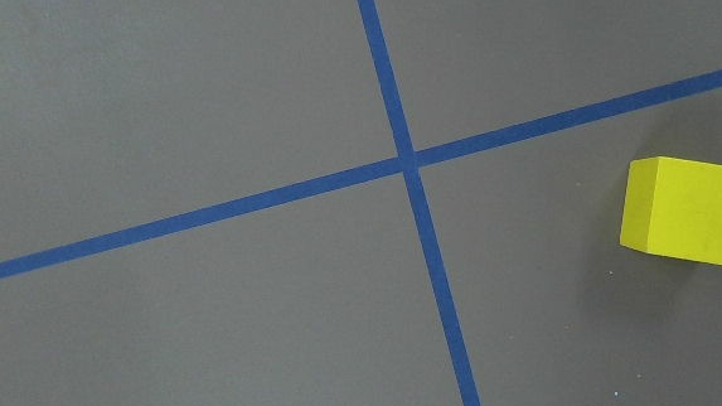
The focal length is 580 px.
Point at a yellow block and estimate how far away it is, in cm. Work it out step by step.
Location: (687, 208)
Endpoints: (680, 257), (695, 161)
Size in the image = √((695 - 680)² + (257 - 161)²) = 97 px
Physical size ≈ 5.0 cm
Distance = focal length × physical size / size in the image = 580 × 5.0 / 97 = 29.9 cm
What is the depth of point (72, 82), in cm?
37.5
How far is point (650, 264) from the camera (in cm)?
34.9
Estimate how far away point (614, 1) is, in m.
0.35
